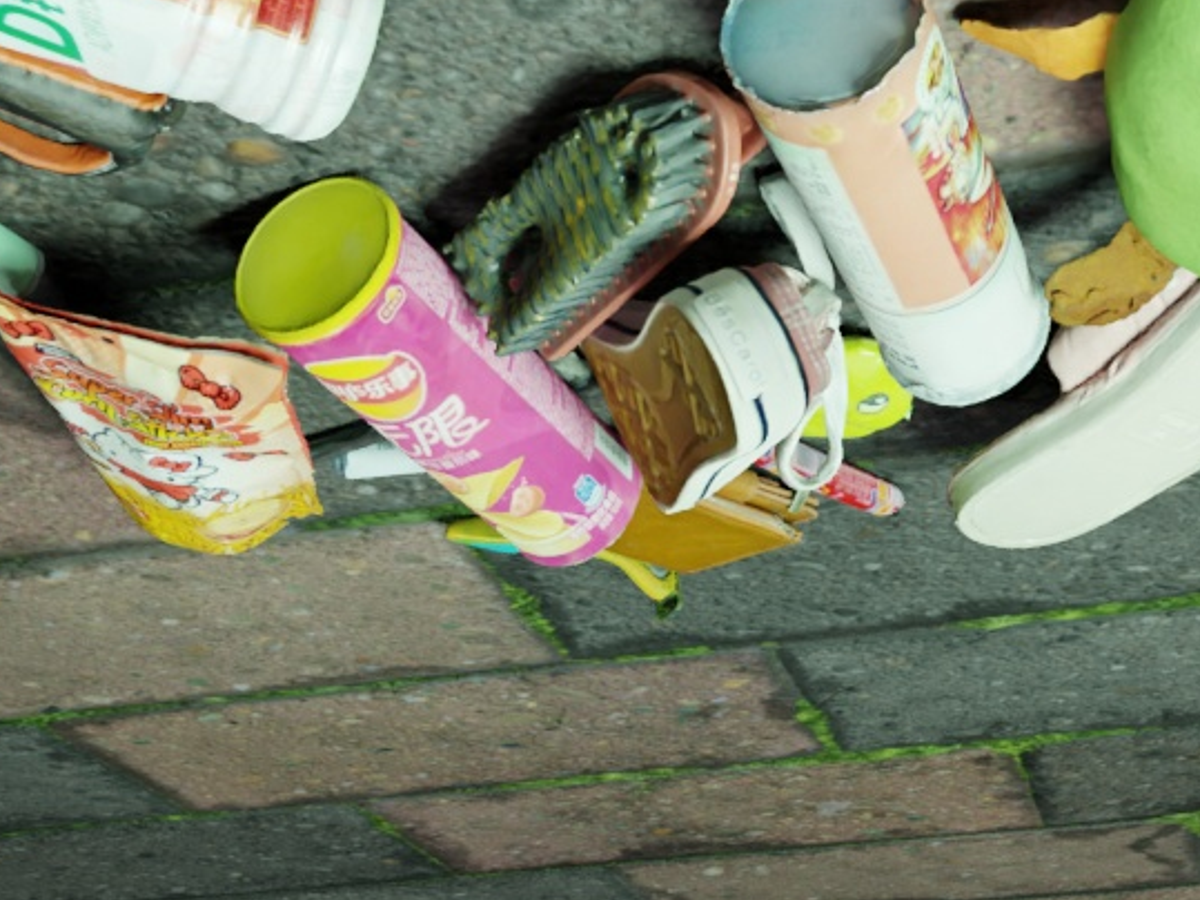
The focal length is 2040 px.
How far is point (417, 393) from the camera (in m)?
0.80
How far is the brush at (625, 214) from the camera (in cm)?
75.1
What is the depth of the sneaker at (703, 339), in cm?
80.1
